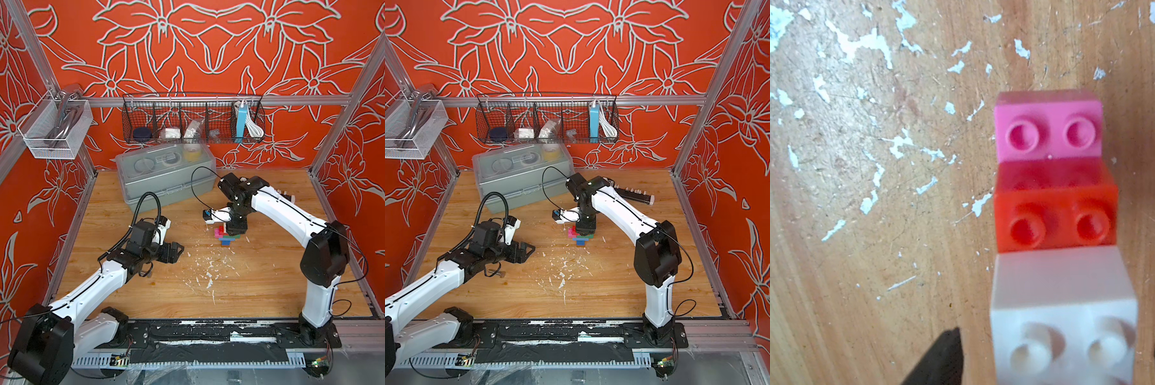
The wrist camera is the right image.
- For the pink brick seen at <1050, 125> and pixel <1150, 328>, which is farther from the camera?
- Pixel <1150, 328>.
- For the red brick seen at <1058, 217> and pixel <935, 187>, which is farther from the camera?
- Pixel <935, 187>.
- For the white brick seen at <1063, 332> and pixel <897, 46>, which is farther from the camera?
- Pixel <897, 46>.
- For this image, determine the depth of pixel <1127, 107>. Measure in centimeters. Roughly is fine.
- 18 cm.
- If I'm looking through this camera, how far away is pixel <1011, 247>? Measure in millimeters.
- 91 mm.
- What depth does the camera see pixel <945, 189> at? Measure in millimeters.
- 220 mm.
